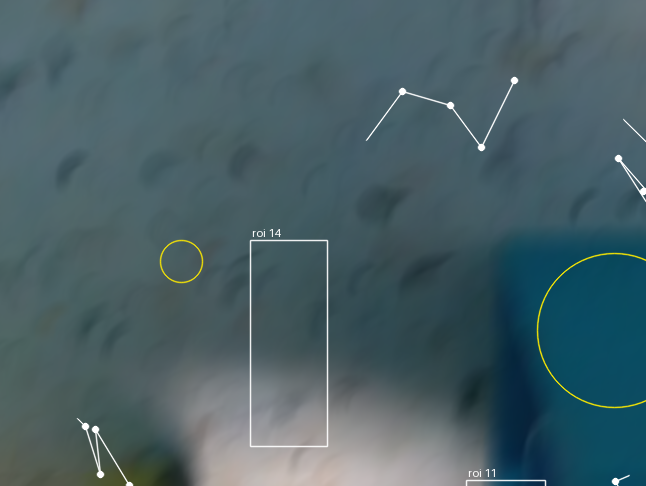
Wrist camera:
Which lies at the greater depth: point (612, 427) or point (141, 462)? Point (141, 462)
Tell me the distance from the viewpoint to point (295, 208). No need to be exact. 8 centimetres
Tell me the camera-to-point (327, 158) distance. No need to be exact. 8 centimetres
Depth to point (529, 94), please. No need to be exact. 8 centimetres
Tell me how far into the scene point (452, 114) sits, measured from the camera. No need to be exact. 8 centimetres
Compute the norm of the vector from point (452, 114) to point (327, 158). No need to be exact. 1 centimetre
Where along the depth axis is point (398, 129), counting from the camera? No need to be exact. 8 centimetres
